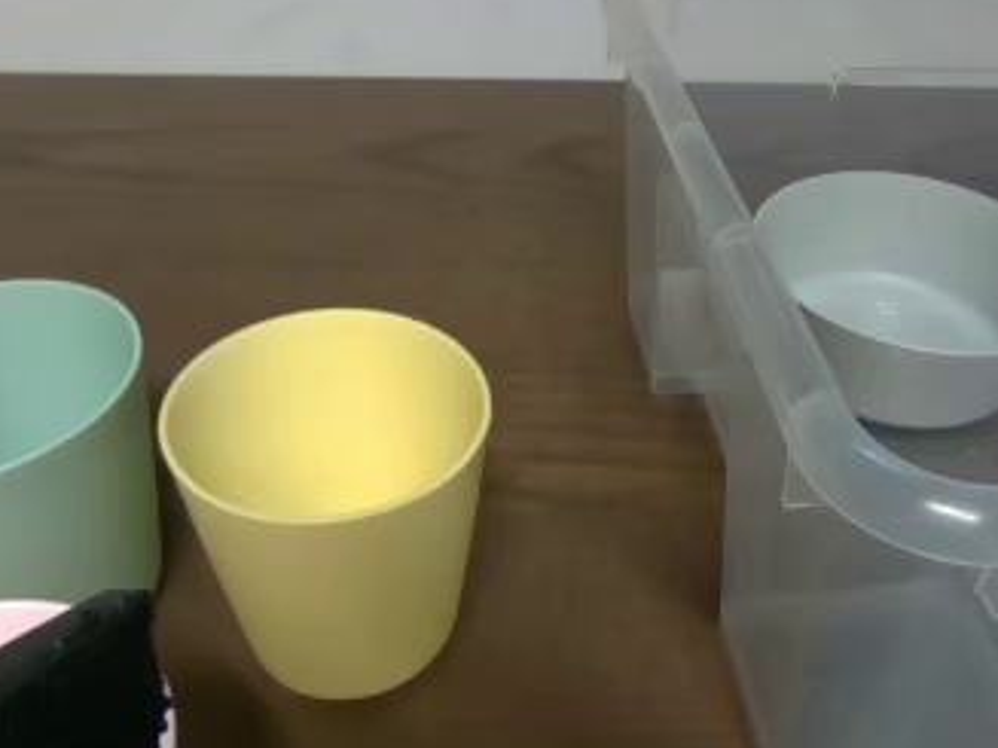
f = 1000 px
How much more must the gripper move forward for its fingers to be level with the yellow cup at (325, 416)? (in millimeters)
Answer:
about 159 mm
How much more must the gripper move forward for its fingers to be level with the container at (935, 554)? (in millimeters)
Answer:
about 48 mm
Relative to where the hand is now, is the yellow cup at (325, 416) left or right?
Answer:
left
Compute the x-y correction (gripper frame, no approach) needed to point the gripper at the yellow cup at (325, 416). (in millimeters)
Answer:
left 79 mm; down 81 mm
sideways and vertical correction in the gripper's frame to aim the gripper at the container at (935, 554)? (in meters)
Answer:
right 0.050 m; down 0.032 m
